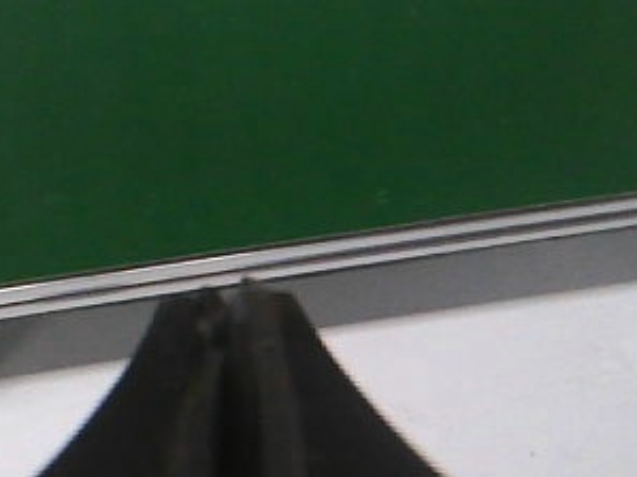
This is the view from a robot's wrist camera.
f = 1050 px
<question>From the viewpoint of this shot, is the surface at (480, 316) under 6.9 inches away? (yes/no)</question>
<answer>No</answer>
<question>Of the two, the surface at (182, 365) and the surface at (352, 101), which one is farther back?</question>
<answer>The surface at (352, 101)</answer>
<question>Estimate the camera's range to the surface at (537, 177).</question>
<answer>Approx. 15.1 inches</answer>
